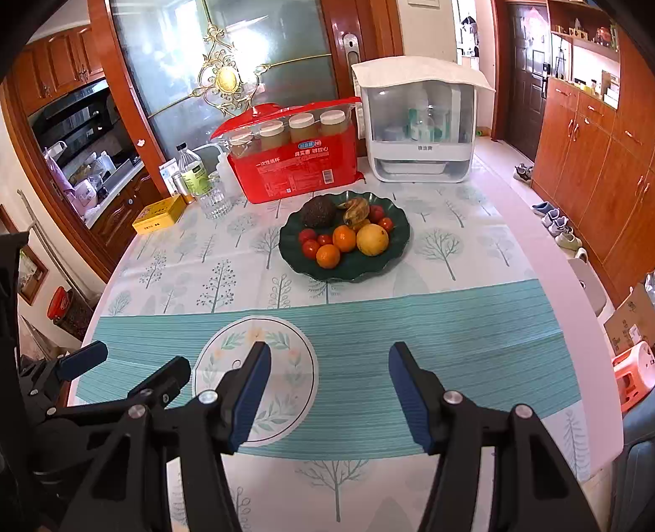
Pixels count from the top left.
distance from the surface at (438, 100) to the surface at (447, 407) is roughly 22.6 in
The depth of the surface at (177, 335) is 15.7 in.
The surface at (468, 218) sits 18.5 in from the camera.
The surface at (447, 407) appears at a camera distance of 2.9 in.
Taking depth into account, the surface at (210, 299) and the surface at (264, 105) are 16.7 in apart.
The real-world distance between the surface at (468, 218) and the surface at (262, 447) is approximately 21.4 in.
Relative to the camera, the surface at (264, 105) sits at a depth of 18.6 in.
